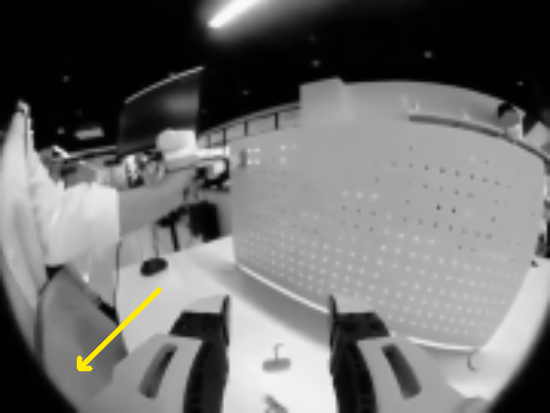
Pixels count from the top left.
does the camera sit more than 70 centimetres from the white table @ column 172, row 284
no
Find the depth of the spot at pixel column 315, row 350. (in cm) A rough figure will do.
25 centimetres
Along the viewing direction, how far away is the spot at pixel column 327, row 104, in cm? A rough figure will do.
239 centimetres
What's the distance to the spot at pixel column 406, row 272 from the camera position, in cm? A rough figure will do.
22 centimetres
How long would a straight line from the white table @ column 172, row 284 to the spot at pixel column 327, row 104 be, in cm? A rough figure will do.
292 centimetres
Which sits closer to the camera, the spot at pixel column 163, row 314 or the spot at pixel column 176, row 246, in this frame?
the spot at pixel column 163, row 314
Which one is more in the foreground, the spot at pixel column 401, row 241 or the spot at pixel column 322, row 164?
the spot at pixel column 401, row 241
